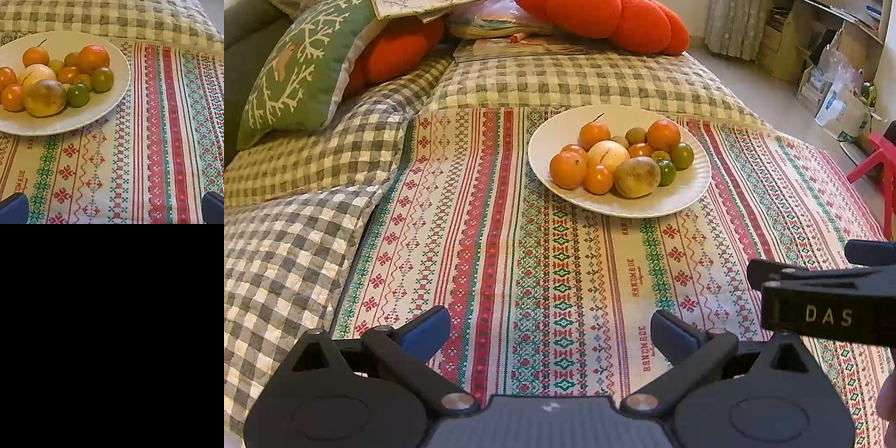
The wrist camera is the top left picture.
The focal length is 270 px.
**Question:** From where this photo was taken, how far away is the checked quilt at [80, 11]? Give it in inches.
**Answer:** about 17.5 in

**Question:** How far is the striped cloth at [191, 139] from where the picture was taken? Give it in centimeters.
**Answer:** about 33.1 cm

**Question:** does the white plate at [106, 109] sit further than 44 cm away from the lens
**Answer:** no

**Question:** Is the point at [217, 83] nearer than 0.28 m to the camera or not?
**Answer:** no

